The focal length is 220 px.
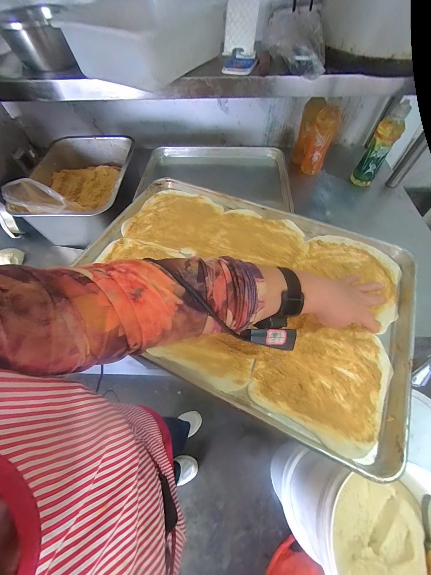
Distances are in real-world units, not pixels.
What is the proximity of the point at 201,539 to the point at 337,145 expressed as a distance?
1.72m

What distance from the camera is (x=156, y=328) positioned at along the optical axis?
0.723ft

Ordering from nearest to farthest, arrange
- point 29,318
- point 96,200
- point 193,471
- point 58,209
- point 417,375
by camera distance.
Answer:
point 29,318 → point 58,209 → point 96,200 → point 417,375 → point 193,471

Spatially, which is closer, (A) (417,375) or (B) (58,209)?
(B) (58,209)

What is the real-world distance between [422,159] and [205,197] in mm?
1066

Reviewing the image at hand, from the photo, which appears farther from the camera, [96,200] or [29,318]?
[96,200]

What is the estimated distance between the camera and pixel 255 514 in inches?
36.67

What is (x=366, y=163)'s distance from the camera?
725 millimetres

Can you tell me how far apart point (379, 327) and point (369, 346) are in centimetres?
4.6

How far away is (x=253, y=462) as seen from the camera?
1.00 metres

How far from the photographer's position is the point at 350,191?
2.579 feet

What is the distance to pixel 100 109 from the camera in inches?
30.57

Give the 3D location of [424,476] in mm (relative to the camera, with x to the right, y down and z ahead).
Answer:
(512, 464, 551)

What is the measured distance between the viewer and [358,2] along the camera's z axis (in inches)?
18.46

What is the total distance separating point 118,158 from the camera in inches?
29.40

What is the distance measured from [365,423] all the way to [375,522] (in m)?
0.47

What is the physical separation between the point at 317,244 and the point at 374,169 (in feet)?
1.61

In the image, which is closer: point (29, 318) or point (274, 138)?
point (29, 318)

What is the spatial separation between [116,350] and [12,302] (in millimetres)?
85

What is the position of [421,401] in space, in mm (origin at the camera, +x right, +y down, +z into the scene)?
(769, 424, 837)

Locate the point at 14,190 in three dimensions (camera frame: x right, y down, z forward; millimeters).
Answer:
(-445, -213, 496)

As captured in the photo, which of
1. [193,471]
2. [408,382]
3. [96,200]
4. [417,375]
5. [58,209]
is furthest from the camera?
[193,471]

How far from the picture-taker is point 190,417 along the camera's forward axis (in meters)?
1.09
